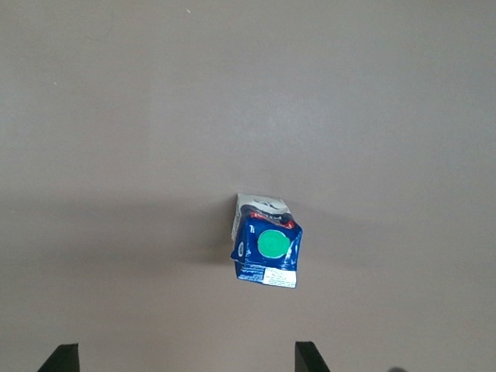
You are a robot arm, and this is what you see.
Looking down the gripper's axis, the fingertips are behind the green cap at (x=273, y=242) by 26.2 centimetres.
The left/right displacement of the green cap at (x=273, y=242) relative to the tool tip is 8.5 centimetres right.
